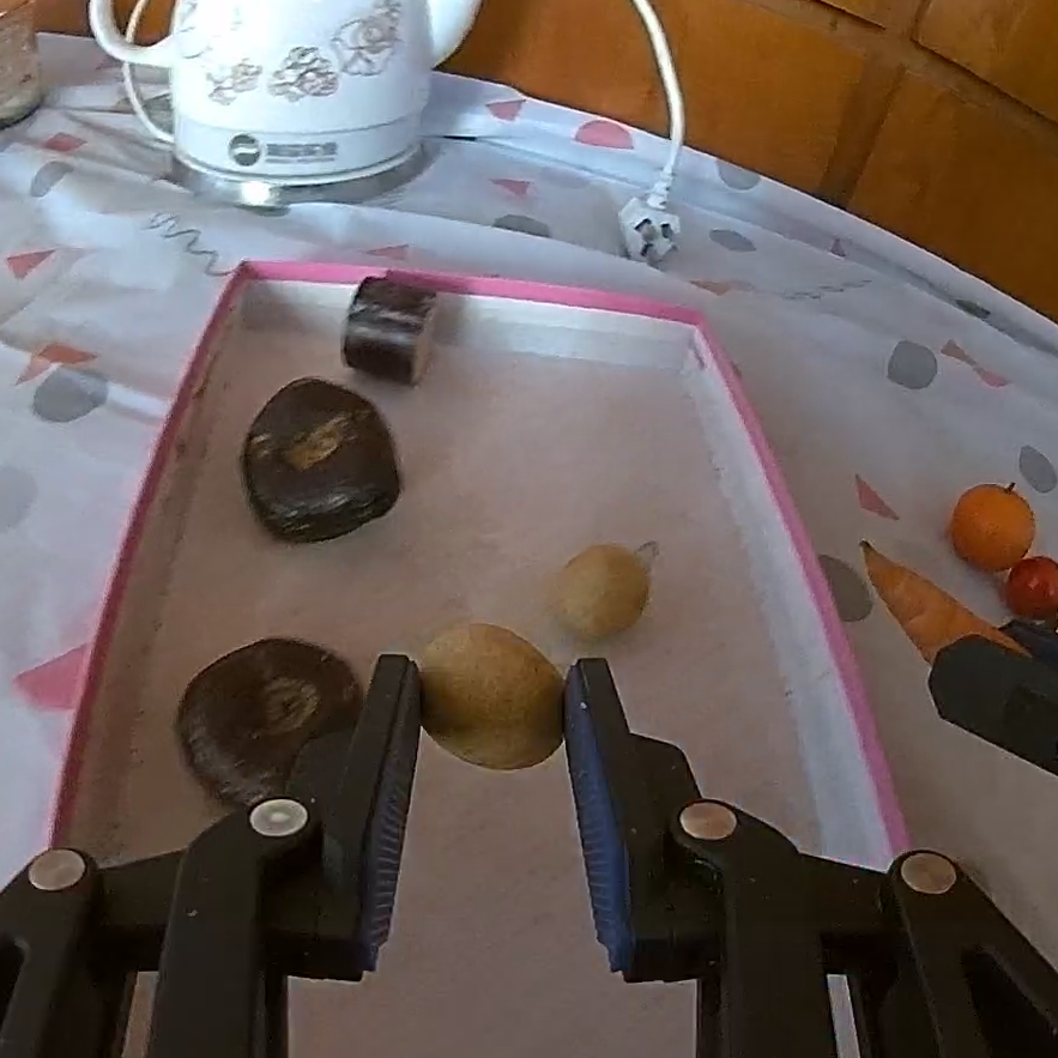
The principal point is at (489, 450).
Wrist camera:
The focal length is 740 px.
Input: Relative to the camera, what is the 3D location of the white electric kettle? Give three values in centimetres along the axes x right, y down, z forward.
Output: [-8.7, -20.8, 29.8]
